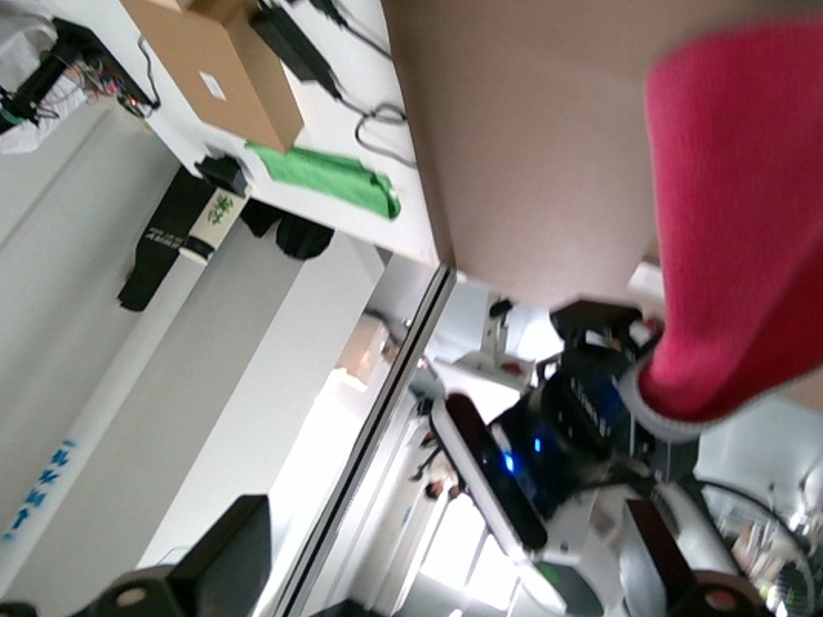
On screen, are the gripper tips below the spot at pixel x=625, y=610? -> No.
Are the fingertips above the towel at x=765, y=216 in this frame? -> No.
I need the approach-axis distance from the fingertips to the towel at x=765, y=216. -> 0.197m along the approach axis.
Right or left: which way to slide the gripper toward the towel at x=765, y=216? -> Going by the photo, right.
